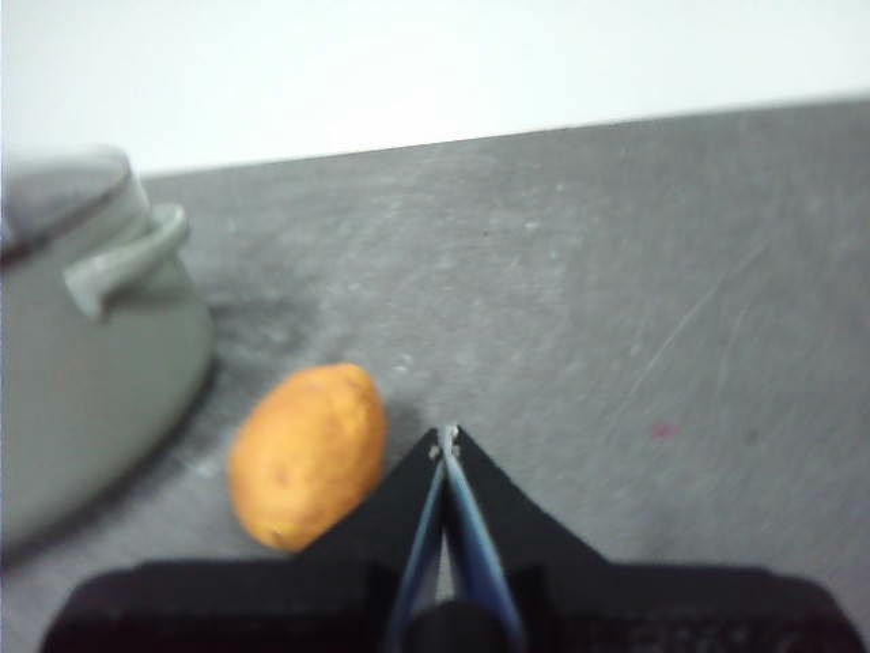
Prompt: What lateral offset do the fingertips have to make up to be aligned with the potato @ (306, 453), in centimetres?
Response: Left 5.8 centimetres

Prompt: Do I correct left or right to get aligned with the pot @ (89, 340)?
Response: Left

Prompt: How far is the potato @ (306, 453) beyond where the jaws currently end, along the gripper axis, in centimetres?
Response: ~10.4 centimetres

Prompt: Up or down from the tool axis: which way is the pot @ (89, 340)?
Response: Down

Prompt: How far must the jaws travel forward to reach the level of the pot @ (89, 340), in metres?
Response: ~0.153 metres

